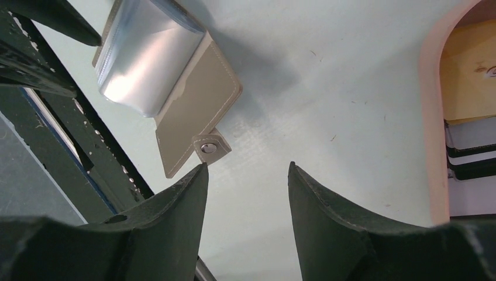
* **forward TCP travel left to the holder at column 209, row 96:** 2.4 inches
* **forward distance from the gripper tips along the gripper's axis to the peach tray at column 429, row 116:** 1.3 inches
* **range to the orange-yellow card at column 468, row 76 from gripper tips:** 5.5 inches
